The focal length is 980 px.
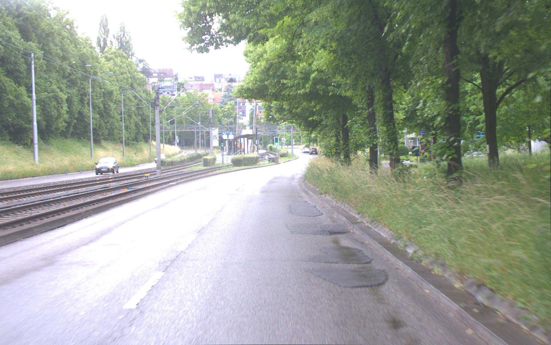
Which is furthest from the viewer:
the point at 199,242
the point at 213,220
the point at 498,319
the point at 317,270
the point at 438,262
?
the point at 213,220

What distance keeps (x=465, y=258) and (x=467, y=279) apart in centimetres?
44

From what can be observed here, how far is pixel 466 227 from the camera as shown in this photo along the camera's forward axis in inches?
440

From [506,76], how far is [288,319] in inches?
1265

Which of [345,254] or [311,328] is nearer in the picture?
[311,328]

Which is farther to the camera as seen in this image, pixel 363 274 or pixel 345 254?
pixel 345 254

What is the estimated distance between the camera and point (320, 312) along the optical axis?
31.9 ft

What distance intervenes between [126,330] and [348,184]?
20.6 metres

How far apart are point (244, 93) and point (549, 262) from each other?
33892 millimetres

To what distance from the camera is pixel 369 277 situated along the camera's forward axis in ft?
40.9

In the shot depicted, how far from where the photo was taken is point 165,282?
1194 centimetres

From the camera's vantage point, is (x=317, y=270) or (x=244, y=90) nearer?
(x=317, y=270)

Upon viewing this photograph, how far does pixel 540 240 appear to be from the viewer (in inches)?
318

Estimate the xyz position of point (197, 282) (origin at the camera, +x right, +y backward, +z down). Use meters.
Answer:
(-0.92, -11.84, 1.36)

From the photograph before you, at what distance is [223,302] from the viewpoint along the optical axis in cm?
1030

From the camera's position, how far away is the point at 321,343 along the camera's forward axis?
26.4ft

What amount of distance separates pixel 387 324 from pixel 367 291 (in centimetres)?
215

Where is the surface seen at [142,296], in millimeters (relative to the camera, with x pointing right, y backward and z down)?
(-1419, -10635, 1372)

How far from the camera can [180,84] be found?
7295 cm

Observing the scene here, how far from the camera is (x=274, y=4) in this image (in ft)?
77.4

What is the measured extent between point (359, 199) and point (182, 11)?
7073 millimetres

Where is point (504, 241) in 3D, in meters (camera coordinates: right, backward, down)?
(2.38, -10.14, 0.74)

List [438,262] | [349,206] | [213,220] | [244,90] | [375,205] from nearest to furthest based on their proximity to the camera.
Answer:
[438,262] → [375,205] → [213,220] → [349,206] → [244,90]
